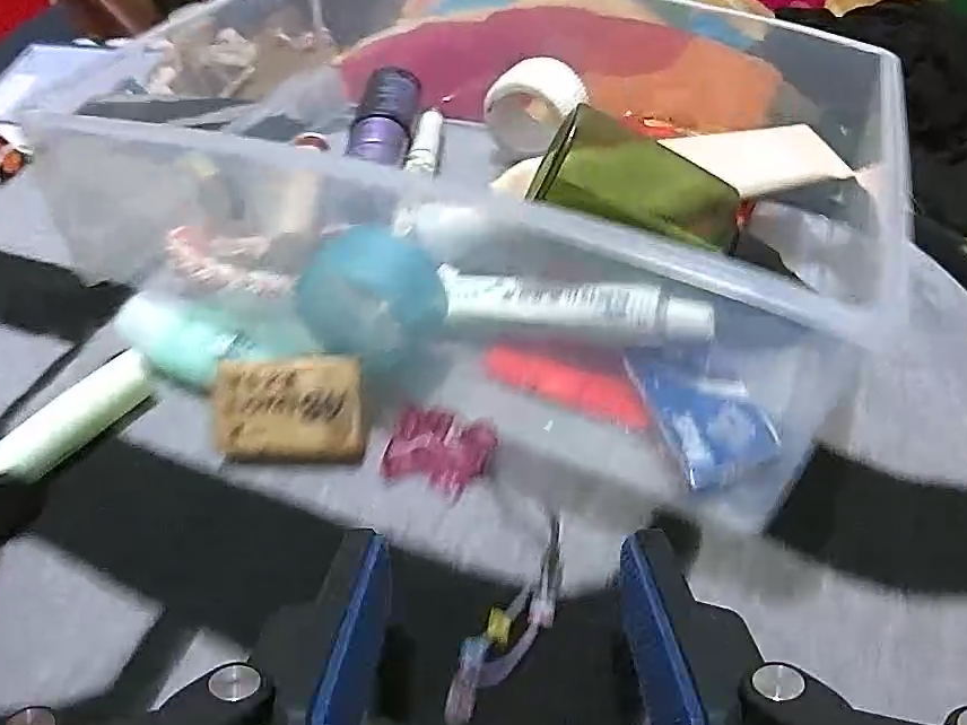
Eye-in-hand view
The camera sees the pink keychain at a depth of 17 cm.
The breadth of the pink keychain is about 2 cm.
